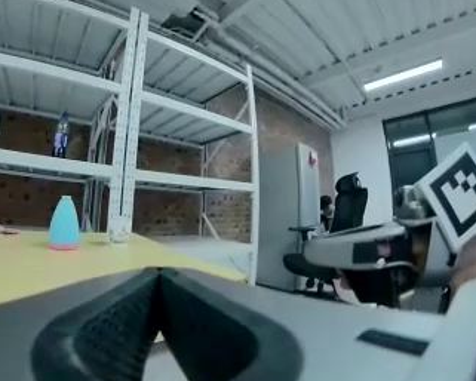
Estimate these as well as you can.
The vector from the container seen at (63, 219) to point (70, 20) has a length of 115 centimetres.
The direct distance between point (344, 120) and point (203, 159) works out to 383 centimetres.
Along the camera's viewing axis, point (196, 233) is 208 centimetres out.
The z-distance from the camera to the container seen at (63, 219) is 45 centimetres.
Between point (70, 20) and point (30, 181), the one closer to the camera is point (70, 20).
